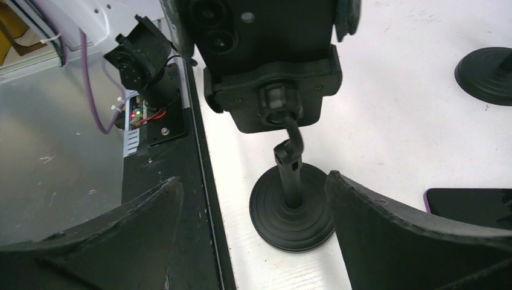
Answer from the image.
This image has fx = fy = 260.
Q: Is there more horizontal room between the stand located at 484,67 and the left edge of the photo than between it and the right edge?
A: Yes.
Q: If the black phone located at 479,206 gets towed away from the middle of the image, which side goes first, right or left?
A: Right.
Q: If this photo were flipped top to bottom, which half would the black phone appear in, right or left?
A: Right.
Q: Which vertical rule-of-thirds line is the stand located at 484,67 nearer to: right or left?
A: Right.
